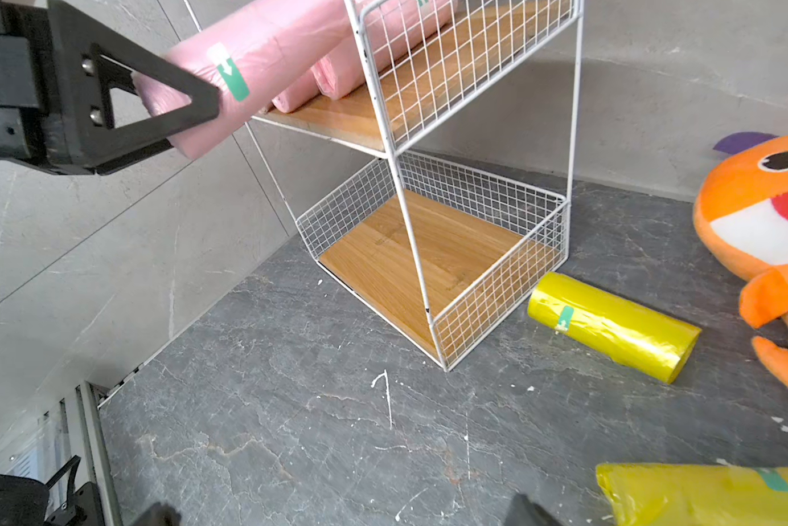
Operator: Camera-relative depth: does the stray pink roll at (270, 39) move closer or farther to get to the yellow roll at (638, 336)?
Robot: farther
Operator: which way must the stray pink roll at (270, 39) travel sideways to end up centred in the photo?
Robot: right
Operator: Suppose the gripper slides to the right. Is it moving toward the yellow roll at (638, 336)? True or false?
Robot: true
